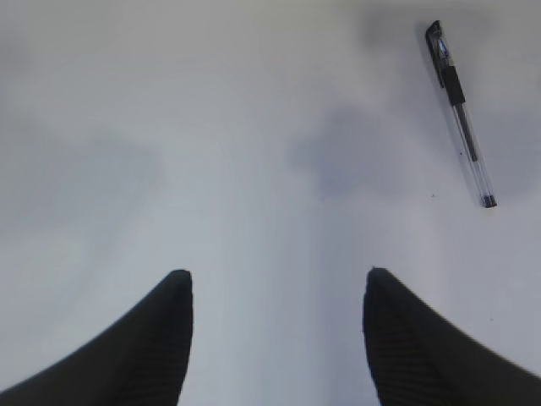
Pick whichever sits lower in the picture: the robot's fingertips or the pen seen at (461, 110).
the robot's fingertips
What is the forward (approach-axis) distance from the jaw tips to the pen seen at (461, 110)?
225 millimeters
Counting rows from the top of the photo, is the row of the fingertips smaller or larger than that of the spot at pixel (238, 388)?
smaller
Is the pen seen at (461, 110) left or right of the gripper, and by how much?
144 millimeters to the right
